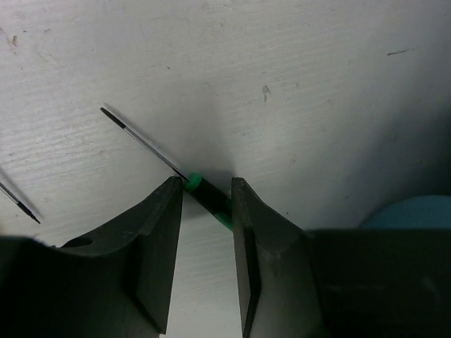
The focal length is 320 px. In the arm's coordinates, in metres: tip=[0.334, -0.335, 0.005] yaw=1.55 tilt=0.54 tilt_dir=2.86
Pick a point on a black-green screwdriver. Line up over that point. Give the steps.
Black-green screwdriver: at (170, 162)
Where the gripper would land: (205, 183)
Offset right in the picture: about -0.016 m
Offset up in the picture: about 0.012 m
Picture right, in the arm's axes = (cos(yaw), sin(yaw)) = (cos(1.55), sin(1.55)) = (0.021, 1.000)
Picture up, in the arm's axes = (-sin(yaw), cos(yaw)) = (-1.000, 0.021)
Move = offset right * picture right + offset up * picture up = -0.016 * (0.021, 1.000) + 0.012 * (-1.000, 0.021) = (-0.012, -0.016) m
Target = tip + move = (0.334, -0.335) + (-0.012, -0.016) = (0.322, -0.351) m
Distance to move = sqrt((-0.012)^2 + (-0.016)^2) = 0.02000 m
Lined up to begin with (within 0.02 m)? 0.02000 >= 0.02, so no
